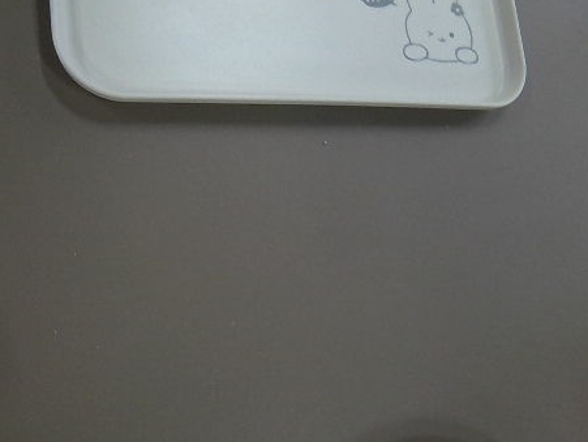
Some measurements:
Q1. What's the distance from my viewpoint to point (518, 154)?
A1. 43 centimetres

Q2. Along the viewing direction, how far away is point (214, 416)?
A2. 31 centimetres

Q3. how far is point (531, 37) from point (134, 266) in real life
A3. 33 centimetres

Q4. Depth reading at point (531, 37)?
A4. 46 centimetres

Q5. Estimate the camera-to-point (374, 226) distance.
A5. 37 centimetres

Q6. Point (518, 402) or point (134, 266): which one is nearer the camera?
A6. Point (134, 266)

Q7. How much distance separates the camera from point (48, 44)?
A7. 32 centimetres

